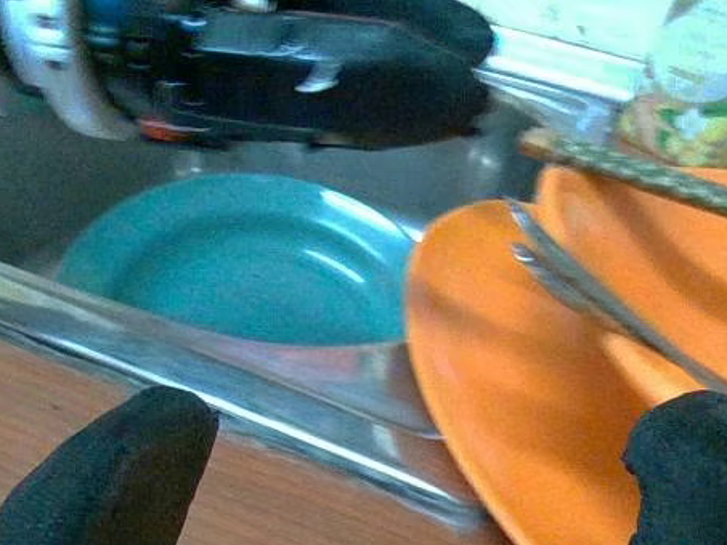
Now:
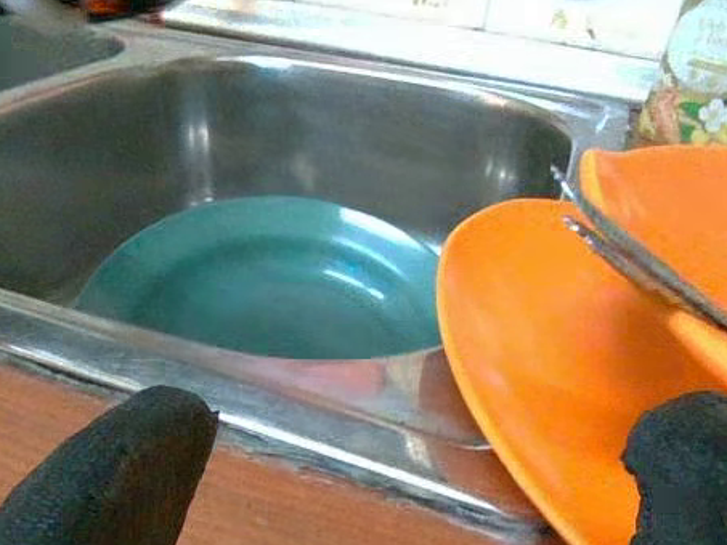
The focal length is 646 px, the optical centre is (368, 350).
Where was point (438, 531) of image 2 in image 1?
[392, 512]
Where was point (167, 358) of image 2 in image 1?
[149, 336]
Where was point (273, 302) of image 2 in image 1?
[254, 278]
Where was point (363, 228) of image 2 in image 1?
[344, 211]
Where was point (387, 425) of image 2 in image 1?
[352, 411]
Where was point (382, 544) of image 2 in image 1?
[340, 521]
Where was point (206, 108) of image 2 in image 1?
hidden
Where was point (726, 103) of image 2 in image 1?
[702, 113]
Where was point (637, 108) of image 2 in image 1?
[620, 109]
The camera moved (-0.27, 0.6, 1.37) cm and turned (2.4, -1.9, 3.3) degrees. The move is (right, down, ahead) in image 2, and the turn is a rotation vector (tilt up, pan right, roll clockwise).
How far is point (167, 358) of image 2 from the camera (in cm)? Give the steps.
Same point in image 1: (149, 336)
Lens distortion: small
With the camera's turn undone = (149, 336) rotated by (-2.4, 1.9, -3.3) degrees = (173, 375)
Disparity in y = 375 - 358 = 17 px
Pixels from centre = 375 - 350 = 25 px
Depth = (focal length × move down - pixels from centre × move ahead) / disparity = (646 × 0.6 - 25 × 1.37) / 17 = (387.6 - 34.25) / 17 = 353.35 / 17 = 20.8 cm
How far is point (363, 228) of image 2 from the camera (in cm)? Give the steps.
Same point in image 1: (344, 211)
Lens distortion: small
With the camera's turn undone = (344, 211) rotated by (-2.4, 1.9, -3.3) degrees = (358, 240)
Disparity in y = 240 - 228 = 12 px
Pixels from centre = 240 - 350 = -110 px
Depth = (focal length × move down - pixels from centre × move ahead) / disparity = (646 × 0.6 - (-110) × 1.37) / 12 = (387.6 - (-150.7)) / 12 = 538.3 / 12 = 44.9 cm
